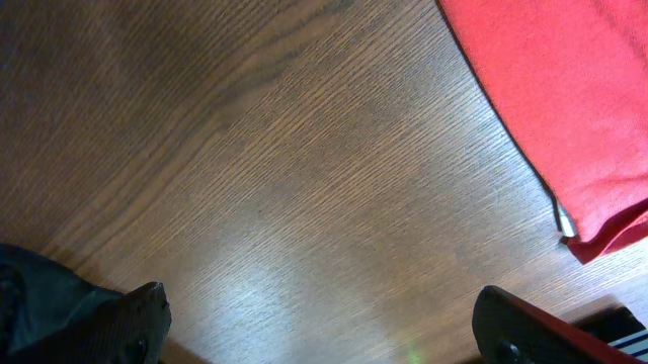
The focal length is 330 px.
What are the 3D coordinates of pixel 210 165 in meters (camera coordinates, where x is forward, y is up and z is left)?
(0.208, 0.010, 0.070)

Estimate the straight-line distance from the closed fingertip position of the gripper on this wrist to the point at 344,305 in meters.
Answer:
0.19

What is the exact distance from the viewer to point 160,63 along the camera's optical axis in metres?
0.18

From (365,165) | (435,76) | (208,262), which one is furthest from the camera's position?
(208,262)

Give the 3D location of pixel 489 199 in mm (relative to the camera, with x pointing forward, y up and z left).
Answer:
(217, -13, -112)

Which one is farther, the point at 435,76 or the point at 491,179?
the point at 491,179

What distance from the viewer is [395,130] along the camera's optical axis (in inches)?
7.63

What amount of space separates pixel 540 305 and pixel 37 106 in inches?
15.16

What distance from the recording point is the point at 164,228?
0.771ft

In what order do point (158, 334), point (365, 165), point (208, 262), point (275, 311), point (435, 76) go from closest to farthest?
point (158, 334), point (435, 76), point (365, 165), point (208, 262), point (275, 311)

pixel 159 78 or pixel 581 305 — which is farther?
pixel 581 305

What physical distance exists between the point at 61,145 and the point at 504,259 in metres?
0.31

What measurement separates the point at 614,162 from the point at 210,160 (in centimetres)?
24.2

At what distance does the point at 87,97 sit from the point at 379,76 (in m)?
0.17

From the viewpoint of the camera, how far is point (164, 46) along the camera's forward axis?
0.568 ft

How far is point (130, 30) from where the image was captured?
17.0cm

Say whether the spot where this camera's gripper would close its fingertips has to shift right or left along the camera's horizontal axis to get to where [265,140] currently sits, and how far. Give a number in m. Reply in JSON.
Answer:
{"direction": "left", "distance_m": 0.033}

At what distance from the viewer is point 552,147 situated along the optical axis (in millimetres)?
189

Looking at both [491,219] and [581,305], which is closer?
[491,219]

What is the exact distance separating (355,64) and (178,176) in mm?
132

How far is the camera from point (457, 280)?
25.5 cm

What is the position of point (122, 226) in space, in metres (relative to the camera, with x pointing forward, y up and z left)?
(0.236, -0.033, 0.144)

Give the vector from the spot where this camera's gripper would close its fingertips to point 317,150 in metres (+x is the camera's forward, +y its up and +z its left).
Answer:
(0.107, 0.054, 0.002)

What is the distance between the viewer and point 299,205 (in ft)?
0.73

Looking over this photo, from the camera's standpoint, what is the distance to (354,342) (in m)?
0.30

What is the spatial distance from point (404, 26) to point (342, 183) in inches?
3.82

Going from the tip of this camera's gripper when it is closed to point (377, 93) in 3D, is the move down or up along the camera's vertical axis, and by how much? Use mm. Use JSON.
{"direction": "up", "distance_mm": 83}
